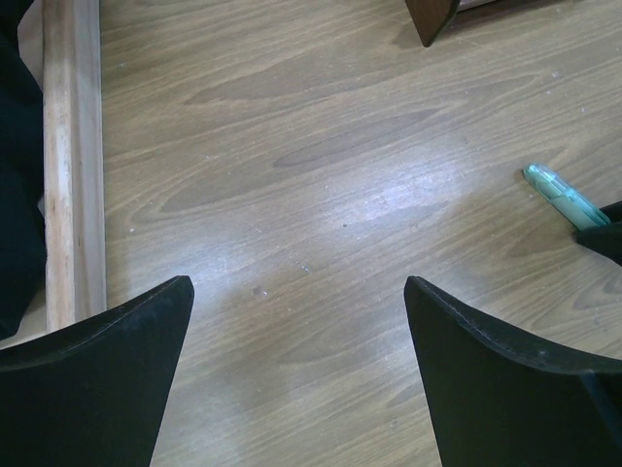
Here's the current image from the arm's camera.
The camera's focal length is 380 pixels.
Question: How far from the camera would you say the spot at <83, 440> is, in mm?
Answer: about 81mm

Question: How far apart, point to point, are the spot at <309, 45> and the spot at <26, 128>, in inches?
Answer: about 8.8in

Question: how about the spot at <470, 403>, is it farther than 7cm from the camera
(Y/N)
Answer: Y

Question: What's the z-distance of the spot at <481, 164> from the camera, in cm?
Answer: about 33.9cm

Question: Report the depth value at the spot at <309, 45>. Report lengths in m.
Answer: about 0.329m

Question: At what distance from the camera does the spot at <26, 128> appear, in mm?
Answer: about 244mm

